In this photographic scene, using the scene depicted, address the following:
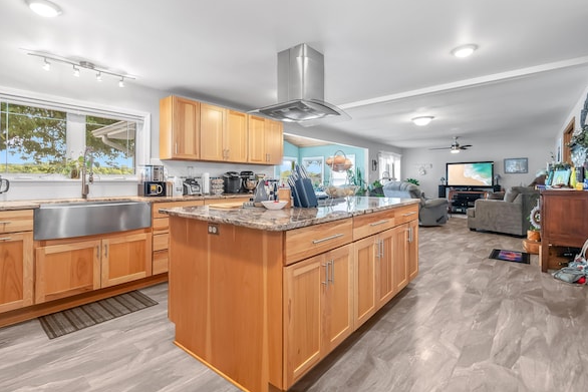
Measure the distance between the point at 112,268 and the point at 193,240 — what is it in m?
1.60

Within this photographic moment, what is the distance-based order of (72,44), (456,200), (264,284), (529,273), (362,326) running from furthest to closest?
1. (456,200)
2. (529,273)
3. (72,44)
4. (362,326)
5. (264,284)

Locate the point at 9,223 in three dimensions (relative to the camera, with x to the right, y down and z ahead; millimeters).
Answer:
(-2218, 210, 2440)

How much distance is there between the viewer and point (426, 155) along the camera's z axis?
10.7 meters

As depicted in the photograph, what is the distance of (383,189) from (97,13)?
6.37 meters

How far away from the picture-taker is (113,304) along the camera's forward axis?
287cm

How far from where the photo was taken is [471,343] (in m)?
2.02

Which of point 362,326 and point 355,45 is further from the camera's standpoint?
point 355,45

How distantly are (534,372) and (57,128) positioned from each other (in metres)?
4.60

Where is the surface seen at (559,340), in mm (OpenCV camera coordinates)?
(1825, 992, 2027)

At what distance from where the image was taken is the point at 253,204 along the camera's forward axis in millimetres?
2224

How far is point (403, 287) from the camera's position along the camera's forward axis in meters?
2.84

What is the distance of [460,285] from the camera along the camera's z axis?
122 inches

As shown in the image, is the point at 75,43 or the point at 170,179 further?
the point at 170,179

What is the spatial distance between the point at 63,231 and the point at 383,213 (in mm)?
2706

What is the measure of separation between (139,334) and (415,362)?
75.6 inches

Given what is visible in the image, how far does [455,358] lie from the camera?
1.86 meters

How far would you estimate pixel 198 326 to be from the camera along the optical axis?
6.27ft

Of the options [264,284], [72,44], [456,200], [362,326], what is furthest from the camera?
[456,200]

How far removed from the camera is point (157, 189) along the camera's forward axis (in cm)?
368

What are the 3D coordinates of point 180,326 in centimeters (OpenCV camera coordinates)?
(-76, 87, 207)

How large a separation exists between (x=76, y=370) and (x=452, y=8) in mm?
3421

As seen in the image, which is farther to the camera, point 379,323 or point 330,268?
point 379,323
